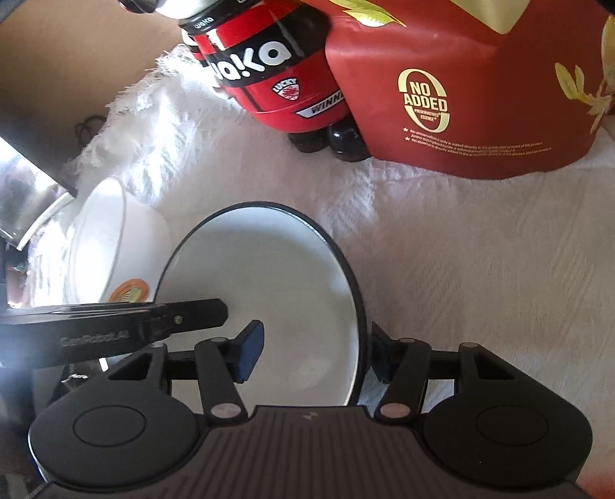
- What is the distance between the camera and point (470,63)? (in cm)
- 8.2 cm.
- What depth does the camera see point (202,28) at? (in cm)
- 10.4 cm.
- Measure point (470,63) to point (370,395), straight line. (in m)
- 0.174 m.
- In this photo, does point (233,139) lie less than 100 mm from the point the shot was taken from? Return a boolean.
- False
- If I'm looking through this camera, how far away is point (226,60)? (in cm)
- 12.4 cm.
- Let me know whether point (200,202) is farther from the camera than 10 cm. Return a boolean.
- True
